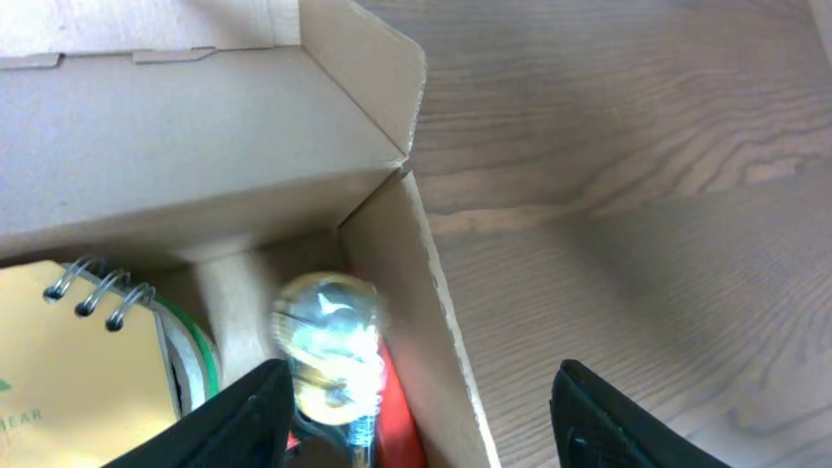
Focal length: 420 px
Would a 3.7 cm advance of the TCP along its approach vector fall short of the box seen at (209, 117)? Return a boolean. True
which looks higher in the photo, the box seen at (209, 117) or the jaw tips The box seen at (209, 117)
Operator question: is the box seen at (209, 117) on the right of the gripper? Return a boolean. False
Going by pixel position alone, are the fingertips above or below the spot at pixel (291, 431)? Above
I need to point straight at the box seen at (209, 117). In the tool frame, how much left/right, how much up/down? 7.7 cm left, then 4.3 cm up
